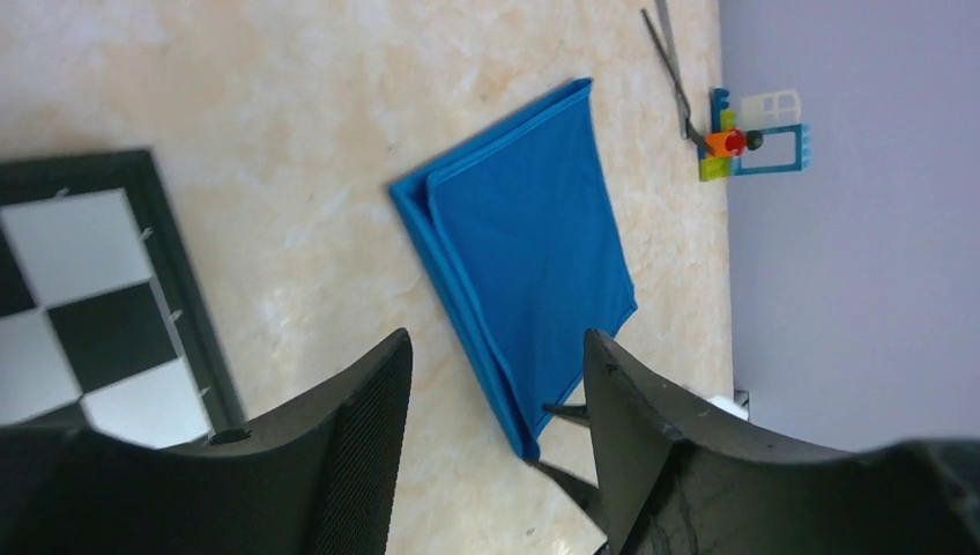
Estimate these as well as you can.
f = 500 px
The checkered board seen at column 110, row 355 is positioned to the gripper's left.
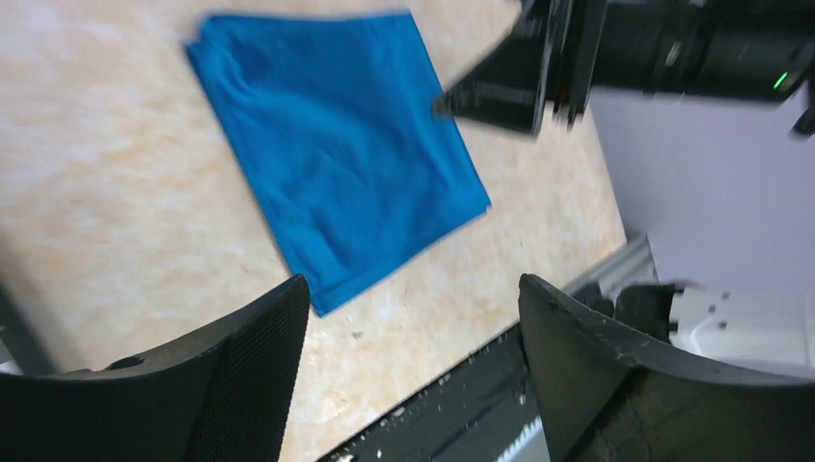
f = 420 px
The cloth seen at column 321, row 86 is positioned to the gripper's left.
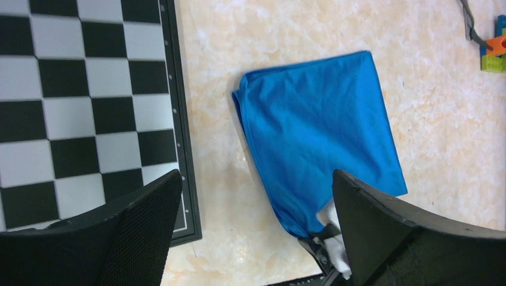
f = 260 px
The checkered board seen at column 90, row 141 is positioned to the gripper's left.
